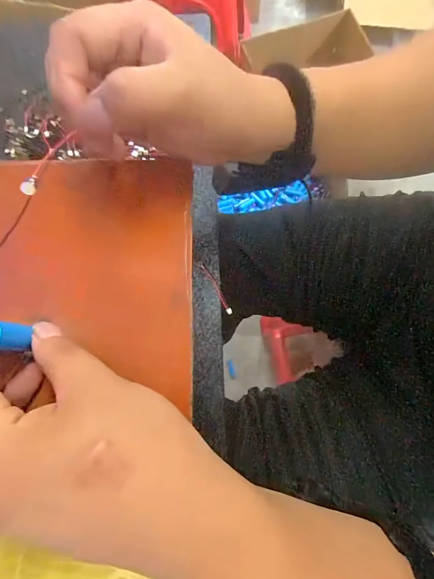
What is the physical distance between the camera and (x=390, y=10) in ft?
3.69

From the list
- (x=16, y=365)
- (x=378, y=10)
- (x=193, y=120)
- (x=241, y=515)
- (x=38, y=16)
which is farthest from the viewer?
(x=378, y=10)

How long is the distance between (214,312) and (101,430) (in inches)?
7.55

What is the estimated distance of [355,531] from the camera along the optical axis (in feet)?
0.58

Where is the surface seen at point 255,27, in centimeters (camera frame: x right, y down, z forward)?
(13.8, -93.6, 117.8)

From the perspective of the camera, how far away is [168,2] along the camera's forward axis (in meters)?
0.84

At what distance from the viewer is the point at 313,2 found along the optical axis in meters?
1.15

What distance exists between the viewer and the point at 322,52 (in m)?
0.98

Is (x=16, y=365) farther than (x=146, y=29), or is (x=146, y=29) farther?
(x=16, y=365)

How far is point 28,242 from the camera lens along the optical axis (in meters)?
0.20

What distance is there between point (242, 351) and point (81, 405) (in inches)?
33.70

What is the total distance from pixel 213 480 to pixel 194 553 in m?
0.03

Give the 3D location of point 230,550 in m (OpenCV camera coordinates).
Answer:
(0.005, 0.102, 0.129)

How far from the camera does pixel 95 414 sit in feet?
0.46

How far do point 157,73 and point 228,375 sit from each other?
35.23 inches

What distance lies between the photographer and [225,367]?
3.180 ft

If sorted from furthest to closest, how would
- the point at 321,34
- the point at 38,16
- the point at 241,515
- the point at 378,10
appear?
the point at 378,10 → the point at 321,34 → the point at 38,16 → the point at 241,515

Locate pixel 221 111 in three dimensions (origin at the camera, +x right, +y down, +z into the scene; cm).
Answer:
(0.2, -9.3, 17.3)

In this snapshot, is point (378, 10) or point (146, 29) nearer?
point (146, 29)

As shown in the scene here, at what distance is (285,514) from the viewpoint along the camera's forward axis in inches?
5.91

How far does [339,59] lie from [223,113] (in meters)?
1.09

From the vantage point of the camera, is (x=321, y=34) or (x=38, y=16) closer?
(x=38, y=16)

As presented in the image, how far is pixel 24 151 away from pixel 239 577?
386 mm
